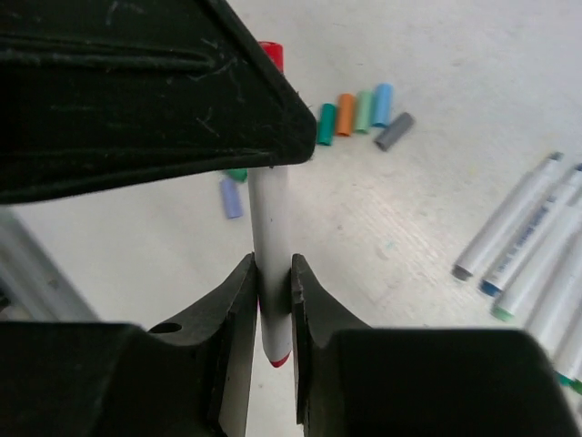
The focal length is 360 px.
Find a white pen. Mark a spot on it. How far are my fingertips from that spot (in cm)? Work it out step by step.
Where the fingertips would meet: pixel (276, 263), depth ~ 14.9 cm
White pen: pixel (526, 195), depth ~ 24.8 cm
Ahead = object depth - fingertip depth = 24.8 - 14.9 = 9.9 cm
Right of the fingertips ~ 17.1 cm
Down from the fingertips ~ -3.7 cm
Total distance = sqrt(ahead**2 + right**2 + down**2) = sqrt(9.9**2 + 17.1**2 + (-3.7)**2) = 20.1 cm
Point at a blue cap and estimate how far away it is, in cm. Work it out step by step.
Position in the image: (383, 99)
Opposite edges: (380, 126), (384, 84)
Apparent span = sqrt((384 - 380)**2 + (126 - 84)**2) = 42 px
Real span ~ 3.2 cm
Depth = focal length * real span / apparent span = 360 * 3.2 / 42 = 27.4 cm
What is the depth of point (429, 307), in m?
0.264
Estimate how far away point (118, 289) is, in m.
0.299
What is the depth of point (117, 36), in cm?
6.5
